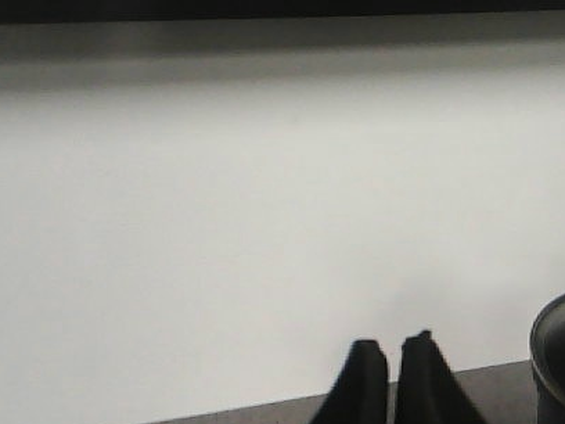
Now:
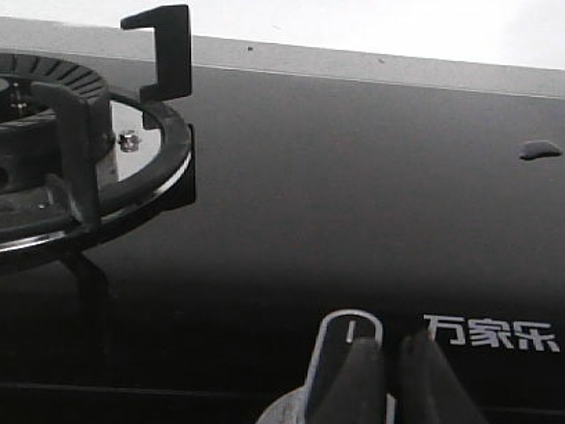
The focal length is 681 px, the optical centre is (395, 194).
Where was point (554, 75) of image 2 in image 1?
hidden
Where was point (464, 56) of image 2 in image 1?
[289, 395]
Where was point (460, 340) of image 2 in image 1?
out of view
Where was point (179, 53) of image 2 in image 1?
out of view
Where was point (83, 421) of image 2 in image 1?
out of view
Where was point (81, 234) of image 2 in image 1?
out of view
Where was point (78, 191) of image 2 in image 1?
out of view
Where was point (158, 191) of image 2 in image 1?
out of view
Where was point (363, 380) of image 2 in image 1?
on the gripper
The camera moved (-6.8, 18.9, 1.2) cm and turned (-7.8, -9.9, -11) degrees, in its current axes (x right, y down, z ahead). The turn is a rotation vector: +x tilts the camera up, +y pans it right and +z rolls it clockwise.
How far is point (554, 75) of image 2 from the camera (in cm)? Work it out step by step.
In image 1: hidden, so can't triangulate
Depth ≈ 55.3 cm
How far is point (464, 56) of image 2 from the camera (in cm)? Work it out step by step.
In image 1: (289, 395)
Lens distortion: small
Without the rotation = (289, 395) rotated by (7.8, 9.9, 11) degrees = (382, 284)
Parallax in y = 284 - 56 = 228 px
Pixels from centre = 284 - 194 = 90 px
Depth = (focal length * move down - pixels from centre * move ahead) / parallax = (681 * 18.9 - 90 * 1.2) / 228 = (12870.9 - 108) / 228 = 12762.9 / 228 = 56.0 cm
